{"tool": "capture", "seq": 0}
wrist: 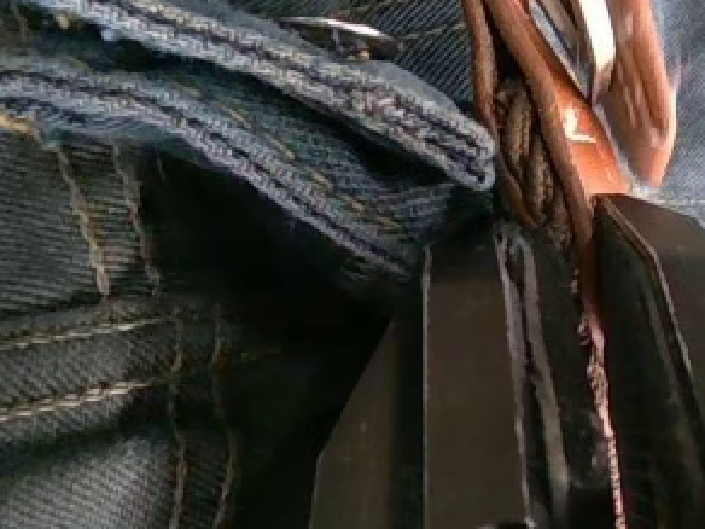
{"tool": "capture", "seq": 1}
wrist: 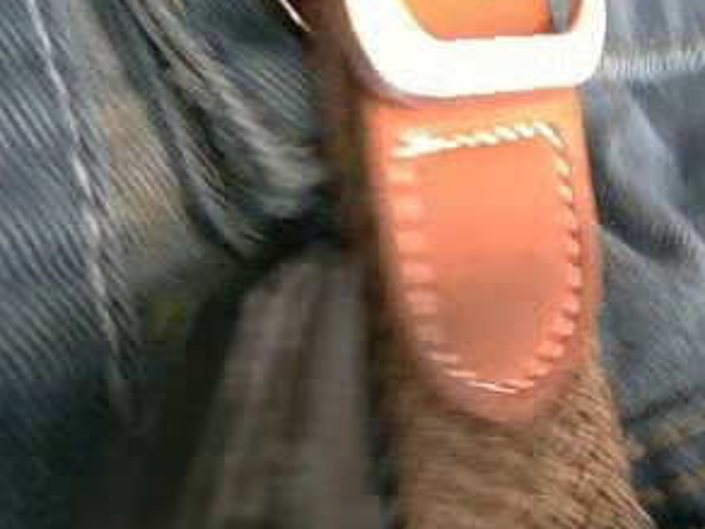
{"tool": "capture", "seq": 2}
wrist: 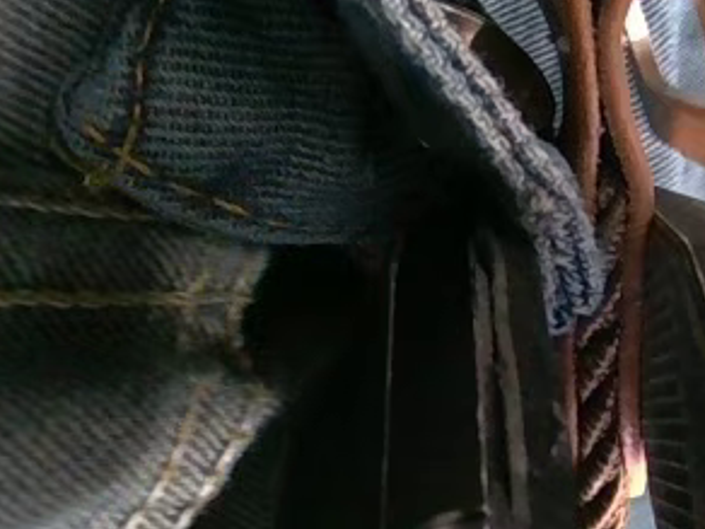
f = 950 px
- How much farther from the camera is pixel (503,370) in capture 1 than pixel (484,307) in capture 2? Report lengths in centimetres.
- 2.1 cm
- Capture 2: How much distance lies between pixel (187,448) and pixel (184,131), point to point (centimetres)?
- 2.7 cm
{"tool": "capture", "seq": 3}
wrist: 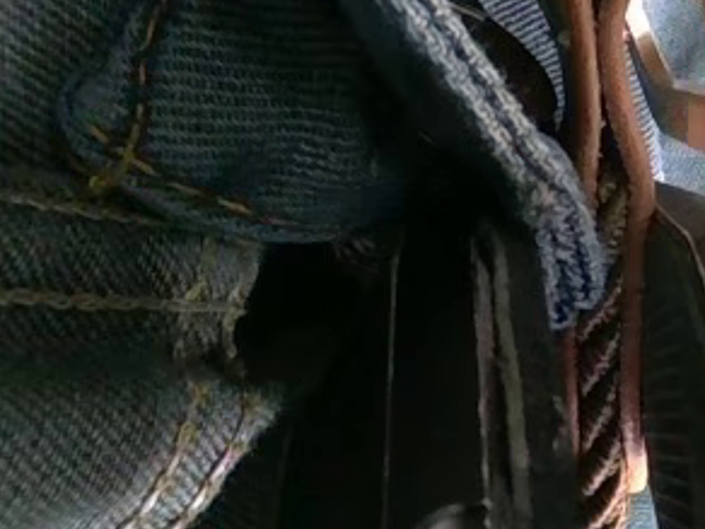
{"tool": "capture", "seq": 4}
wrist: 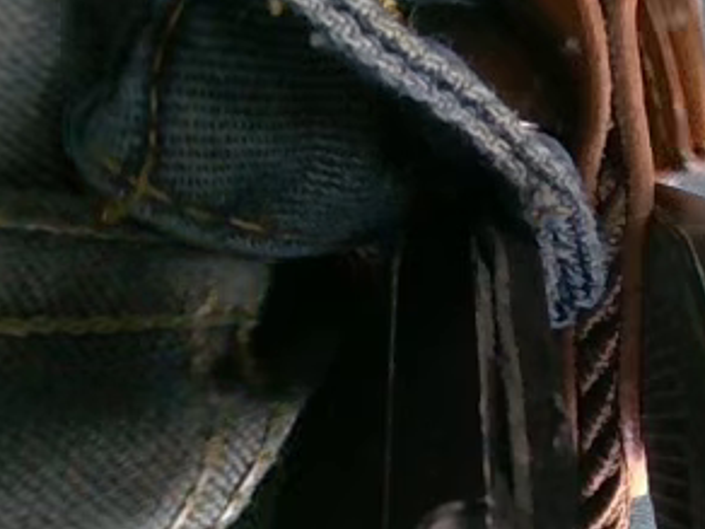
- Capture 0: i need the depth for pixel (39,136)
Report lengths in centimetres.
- 8.6 cm
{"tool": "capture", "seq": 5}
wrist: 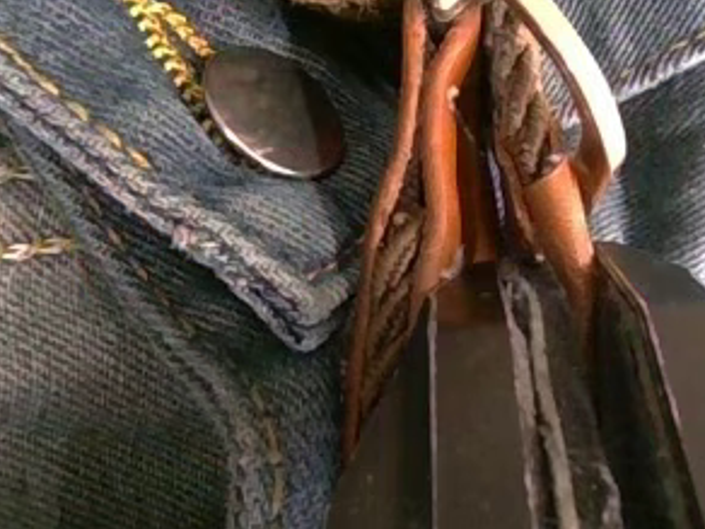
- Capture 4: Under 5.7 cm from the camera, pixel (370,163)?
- no
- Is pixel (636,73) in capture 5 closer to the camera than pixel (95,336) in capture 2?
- no
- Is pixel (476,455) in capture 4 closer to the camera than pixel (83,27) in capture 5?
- yes
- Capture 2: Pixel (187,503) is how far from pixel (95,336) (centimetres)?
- 1.7 cm
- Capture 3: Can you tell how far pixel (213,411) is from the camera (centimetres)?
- 8.5 cm
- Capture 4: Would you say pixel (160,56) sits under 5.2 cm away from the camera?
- no
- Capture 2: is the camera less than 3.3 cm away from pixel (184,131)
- no
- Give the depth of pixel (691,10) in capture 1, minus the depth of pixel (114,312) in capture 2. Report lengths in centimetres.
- 5.8 cm
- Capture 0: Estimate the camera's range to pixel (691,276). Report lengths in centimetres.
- 7.4 cm
